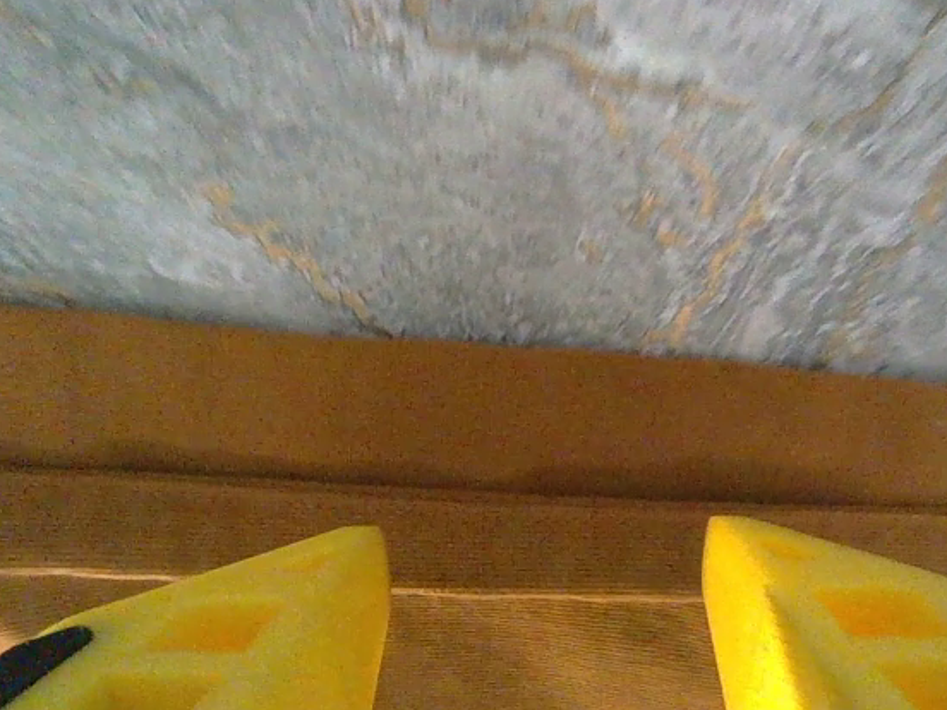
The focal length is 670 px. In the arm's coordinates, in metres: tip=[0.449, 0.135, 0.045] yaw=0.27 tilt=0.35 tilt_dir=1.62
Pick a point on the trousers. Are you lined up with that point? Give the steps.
Trousers: at (537, 541)
Spot straight below the gripper: (535, 491)
Offset right in the image ≈ 0.000 m
Offset up in the image ≈ -0.008 m
Image right, in the arm's axes = (cos(yaw), sin(yaw)) = (cos(0.27), sin(0.27)) = (0.964, 0.267)
Image up, in the arm's axes = (-sin(yaw), cos(yaw)) = (-0.267, 0.964)
Move = offset right * image right + offset up * image up = 0.000 * (0.964, 0.267) + (-0.008) * (-0.267, 0.964) = (0.002, -0.008) m
New position = tip + move = (0.449, 0.135) + (0.002, -0.008) = (0.451, 0.127) m
Distance to move = sqrt(0.002^2 + (-0.008)^2) = 0.008 m
Lined up (within 0.02 m)? 0.008 < 0.02, so yes
